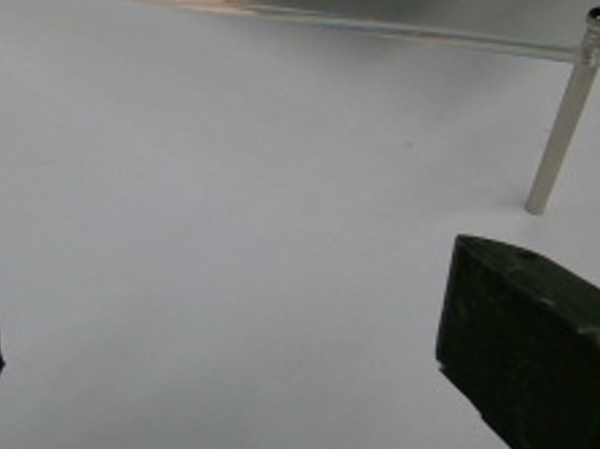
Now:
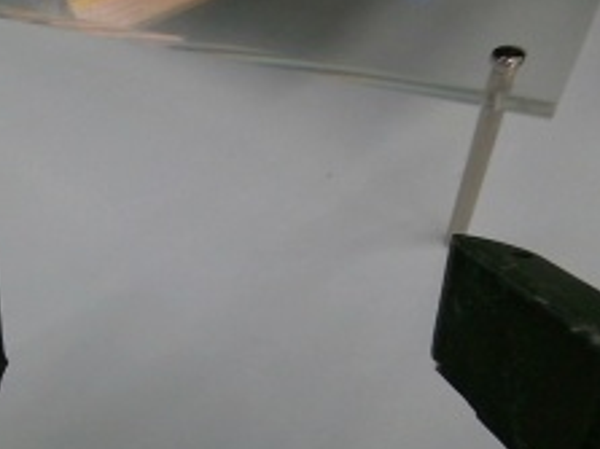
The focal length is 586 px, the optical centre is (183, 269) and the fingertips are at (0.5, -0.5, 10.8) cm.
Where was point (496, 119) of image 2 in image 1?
[589, 78]
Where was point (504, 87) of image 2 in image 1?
out of view
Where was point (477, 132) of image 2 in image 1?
[567, 92]
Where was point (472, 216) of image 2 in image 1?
[555, 182]
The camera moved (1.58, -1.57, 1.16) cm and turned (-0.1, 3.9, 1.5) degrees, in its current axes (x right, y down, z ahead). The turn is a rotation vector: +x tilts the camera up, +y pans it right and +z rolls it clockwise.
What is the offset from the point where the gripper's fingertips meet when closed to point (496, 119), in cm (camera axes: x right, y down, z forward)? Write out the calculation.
Match in image 1: (589, 78)
Lens distortion: small
Corrected for the turn = (589, 78) rotated by (0.1, -3.9, -1.5) degrees = (528, 75)
Disparity in y = 75 − 119 = -44 px
Pixels from centre = 75 − 269 = -194 px
Depth = (focal length × move down − pixels from centre × move ahead) / disparity = (586 × (-1.57) − (-194) × 1.16) / (-44) = (-920.02 − (-225.04)) / (-44) = -694.98 / (-44) = 15.8 cm
Right of the camera = (x − centre x) × depth / focal length = (496 − 183) × 15.8 / 586 = 8.4 cm
Down from the camera = (y − centre y) × depth / focal length = (119 − 269) × 15.8 / 586 = -4.0 cm
From the fingertips = (right, down, depth) − fingertips = (8.4, -4.0, 15.8) − (0.5, -0.5, 10.8) = (7.9, -3.5, 5.0) cm
If I closed now, would that point be between the fingertips? no
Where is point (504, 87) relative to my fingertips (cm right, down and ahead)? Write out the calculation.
Match in image 1: out of view, so can't triangulate
Depth ≈ 14.9 cm
Right of the camera = (x − centre x) × depth / focal length = (504 − 183) × 14.9 / 586 = 8.2 cm
Down from the camera = (y − centre y) × depth / focal length = (87 − 269) × 14.9 / 586 = -4.6 cm
From the fingertips = (right, down, depth) − fingertips = (8.2, -4.6, 14.9) − (0.5, -0.5, 10.8) = (7.7, -4.1, 4.1) cm
If I closed now, would that point be between the fingertips? no
